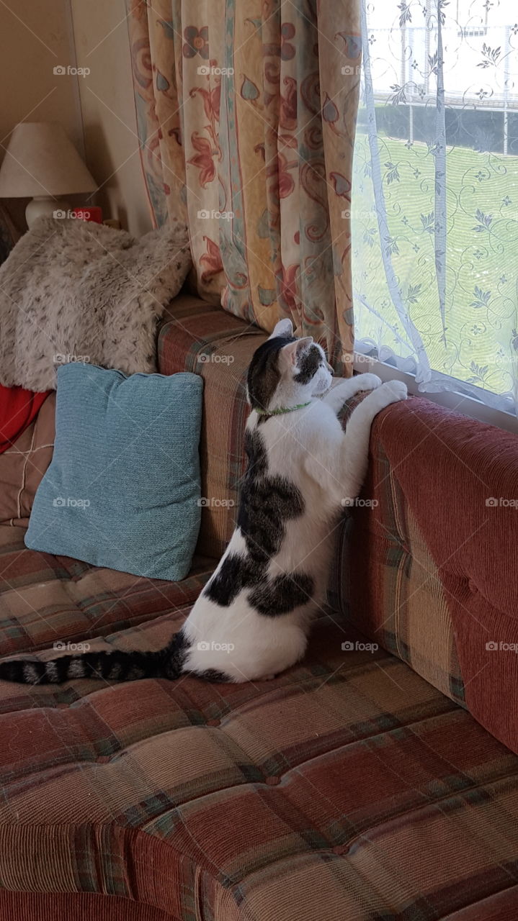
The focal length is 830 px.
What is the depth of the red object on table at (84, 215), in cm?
313.3
